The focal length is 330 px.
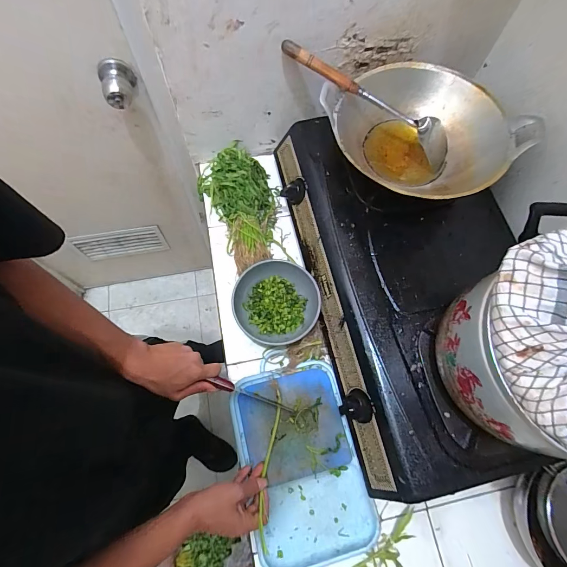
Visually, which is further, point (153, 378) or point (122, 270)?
point (122, 270)

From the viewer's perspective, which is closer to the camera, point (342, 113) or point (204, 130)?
point (342, 113)

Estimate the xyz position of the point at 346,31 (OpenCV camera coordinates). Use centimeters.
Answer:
(10.5, -42.1, 54.9)

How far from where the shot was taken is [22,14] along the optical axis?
1.706ft

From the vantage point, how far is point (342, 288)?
1.878ft

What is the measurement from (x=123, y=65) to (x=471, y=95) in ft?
2.078

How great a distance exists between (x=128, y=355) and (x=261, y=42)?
53.3cm

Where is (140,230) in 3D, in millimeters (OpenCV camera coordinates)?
(-489, -181, 1126)

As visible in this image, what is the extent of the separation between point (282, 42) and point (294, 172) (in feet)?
0.743

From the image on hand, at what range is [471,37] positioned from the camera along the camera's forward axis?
614 mm

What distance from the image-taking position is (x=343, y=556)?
515mm

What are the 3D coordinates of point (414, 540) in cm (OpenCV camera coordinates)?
(21.5, 42.0, 53.8)

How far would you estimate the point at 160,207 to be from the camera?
40.42 inches

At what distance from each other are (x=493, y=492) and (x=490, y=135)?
0.610m

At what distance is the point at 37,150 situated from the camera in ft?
2.518

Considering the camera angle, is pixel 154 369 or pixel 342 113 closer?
pixel 154 369

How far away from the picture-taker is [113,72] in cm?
59.8

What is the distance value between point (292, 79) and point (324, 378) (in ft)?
1.837

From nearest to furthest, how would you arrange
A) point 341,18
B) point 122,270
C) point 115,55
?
point 341,18, point 115,55, point 122,270

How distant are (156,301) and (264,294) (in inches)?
37.99

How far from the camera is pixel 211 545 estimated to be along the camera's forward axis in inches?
34.44

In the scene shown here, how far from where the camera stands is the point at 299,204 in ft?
2.133

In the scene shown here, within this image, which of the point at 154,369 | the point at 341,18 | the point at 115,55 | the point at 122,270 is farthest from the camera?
the point at 122,270
